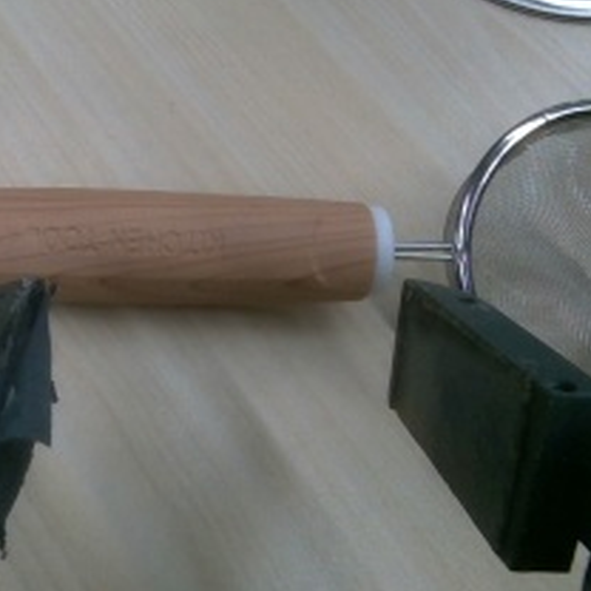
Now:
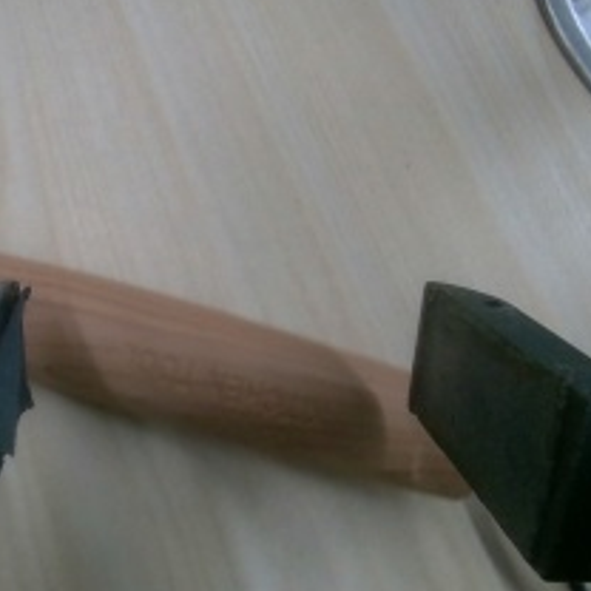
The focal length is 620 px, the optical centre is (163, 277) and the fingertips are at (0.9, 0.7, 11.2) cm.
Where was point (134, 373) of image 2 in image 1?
[44, 251]
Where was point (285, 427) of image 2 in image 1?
[192, 262]
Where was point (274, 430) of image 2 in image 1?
[183, 268]
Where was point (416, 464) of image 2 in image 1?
[316, 266]
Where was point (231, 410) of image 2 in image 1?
[139, 260]
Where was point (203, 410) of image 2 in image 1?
[114, 268]
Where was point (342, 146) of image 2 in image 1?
[201, 50]
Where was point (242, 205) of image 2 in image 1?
[121, 117]
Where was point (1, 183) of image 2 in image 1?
out of view
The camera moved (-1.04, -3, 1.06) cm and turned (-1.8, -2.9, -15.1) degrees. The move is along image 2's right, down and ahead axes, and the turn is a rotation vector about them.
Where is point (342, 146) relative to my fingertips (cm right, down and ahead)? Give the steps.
In image 1: (201, 50)
Lens distortion: small
Without the rotation = (201, 50) rotated by (1.8, 2.9, 15.1) degrees = (295, 49)
Parallax in y = 49 - 146 = -97 px
Pixels from centre = 49 - 277 = -228 px
Depth = (focal length * move down - pixels from centre * move ahead) / parallax = (620 * (-3) - (-228) * 1.06) / (-97) = (-1860 - (-241.68)) / (-97) = -1618.32 / (-97) = 16.7 cm
Right of the camera = (x - centre x) * depth / focal length = (342 - 163) * 16.7 / 620 = 4.8 cm
Down from the camera = (y - centre y) * depth / focal length = (146 - 277) * 16.7 / 620 = -3.5 cm
Offset = (right, down, depth) - fingertips = (4.8, -3.5, 16.7) - (0.9, 0.7, 11.2) = (3.9, -4.2, 5.5) cm
Between the fingers? no
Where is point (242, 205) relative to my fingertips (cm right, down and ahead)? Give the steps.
In image 1: (121, 117)
Lens distortion: small
Without the rotation = (121, 117) rotated by (1.8, 2.9, 15.1) degrees = (198, 95)
Parallax in y = 95 - 205 = -110 px
Pixels from centre = 95 - 277 = -182 px
Depth = (focal length * move down - pixels from centre * move ahead) / parallax = (620 * (-3) - (-182) * 1.06) / (-110) = (-1860 - (-192.92)) / (-110) = -1667.08 / (-110) = 15.2 cm
Right of the camera = (x - centre x) * depth / focal length = (242 - 163) * 15.2 / 620 = 1.9 cm
Down from the camera = (y - centre y) * depth / focal length = (205 - 277) * 15.2 / 620 = -1.8 cm
Offset = (right, down, depth) - fingertips = (1.9, -1.8, 15.2) - (0.9, 0.7, 11.2) = (1.0, -2.5, 4.0) cm
Between the fingers? no
